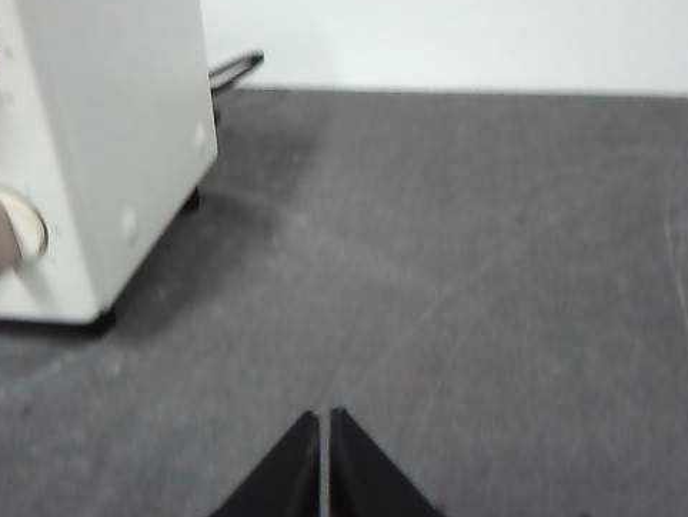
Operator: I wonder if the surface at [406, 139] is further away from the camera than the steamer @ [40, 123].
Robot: Yes.
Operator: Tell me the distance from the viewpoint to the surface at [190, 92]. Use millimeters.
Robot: 393 mm.
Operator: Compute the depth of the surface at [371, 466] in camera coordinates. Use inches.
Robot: 3.8 in.
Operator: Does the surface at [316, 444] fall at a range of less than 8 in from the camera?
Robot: Yes.
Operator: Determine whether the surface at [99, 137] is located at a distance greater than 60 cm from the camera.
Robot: No.
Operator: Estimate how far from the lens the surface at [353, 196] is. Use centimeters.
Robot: 45.1 cm.
